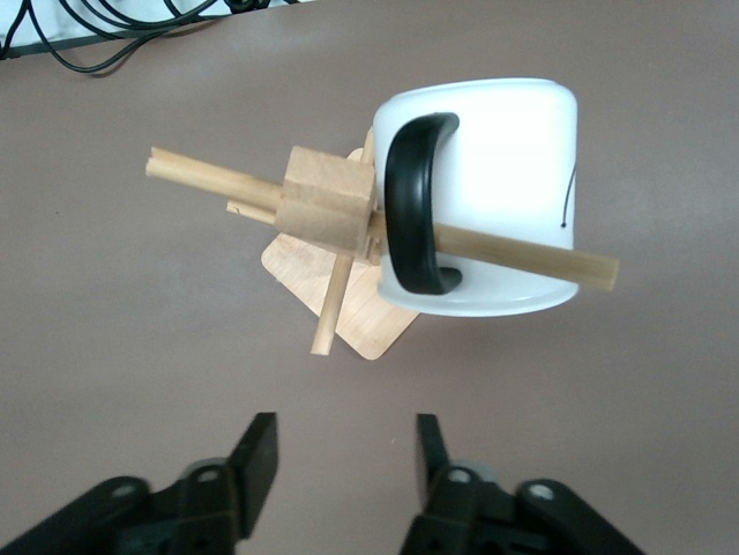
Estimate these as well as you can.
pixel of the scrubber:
not found
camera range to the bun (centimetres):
not in view
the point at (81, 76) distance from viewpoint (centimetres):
47.0
